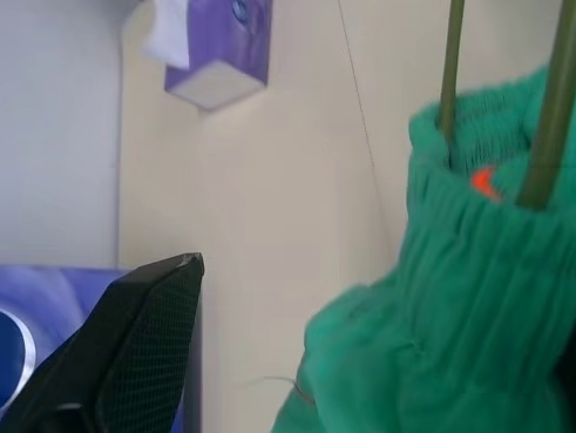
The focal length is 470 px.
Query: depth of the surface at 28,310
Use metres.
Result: About 0.376 m.
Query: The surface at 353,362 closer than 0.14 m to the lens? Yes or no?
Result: yes
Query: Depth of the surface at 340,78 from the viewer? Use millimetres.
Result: About 382 mm from the camera.
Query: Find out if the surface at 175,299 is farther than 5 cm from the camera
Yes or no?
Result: yes
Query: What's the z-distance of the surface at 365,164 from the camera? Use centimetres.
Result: That's 34.4 cm.
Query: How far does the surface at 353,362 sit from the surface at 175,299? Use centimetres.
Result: Roughly 3.5 cm.
